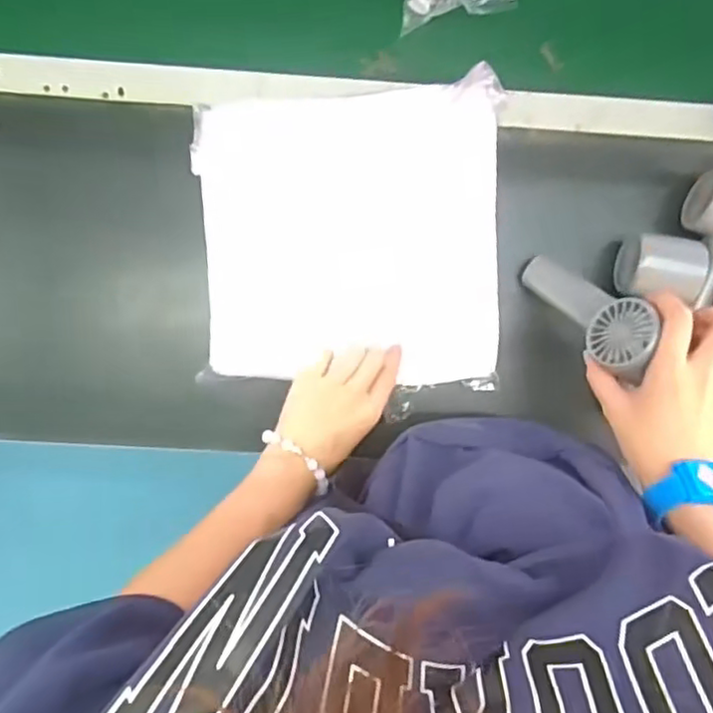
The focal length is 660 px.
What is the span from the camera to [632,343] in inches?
18.32

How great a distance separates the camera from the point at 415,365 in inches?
23.32

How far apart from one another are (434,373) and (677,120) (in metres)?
0.318

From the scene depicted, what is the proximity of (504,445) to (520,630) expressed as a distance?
0.674 feet

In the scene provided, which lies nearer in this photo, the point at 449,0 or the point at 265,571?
the point at 265,571

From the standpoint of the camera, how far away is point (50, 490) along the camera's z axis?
1.437 meters

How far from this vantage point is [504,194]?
0.581m

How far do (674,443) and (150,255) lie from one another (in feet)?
1.456

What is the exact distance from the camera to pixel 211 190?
566mm

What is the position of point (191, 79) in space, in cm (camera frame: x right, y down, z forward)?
(-14.0, -23.6, 55.8)

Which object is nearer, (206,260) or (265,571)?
(265,571)

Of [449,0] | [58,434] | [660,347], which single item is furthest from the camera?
[58,434]

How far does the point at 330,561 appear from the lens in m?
0.318

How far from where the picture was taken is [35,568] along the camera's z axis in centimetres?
144.3

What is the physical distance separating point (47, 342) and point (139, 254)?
0.395 ft

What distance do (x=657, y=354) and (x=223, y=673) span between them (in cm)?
35.0

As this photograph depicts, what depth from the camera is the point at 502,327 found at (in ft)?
1.945

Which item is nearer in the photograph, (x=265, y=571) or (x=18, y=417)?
(x=265, y=571)

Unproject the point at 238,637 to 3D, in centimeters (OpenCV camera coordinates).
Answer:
(-4.6, 11.0, 25.6)

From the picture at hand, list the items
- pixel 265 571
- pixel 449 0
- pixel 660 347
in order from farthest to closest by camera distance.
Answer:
pixel 449 0 > pixel 660 347 > pixel 265 571

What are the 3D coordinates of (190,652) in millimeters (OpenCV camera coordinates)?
(-62, 111, 246)

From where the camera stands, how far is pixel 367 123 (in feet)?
1.852

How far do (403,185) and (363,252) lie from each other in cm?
6.8
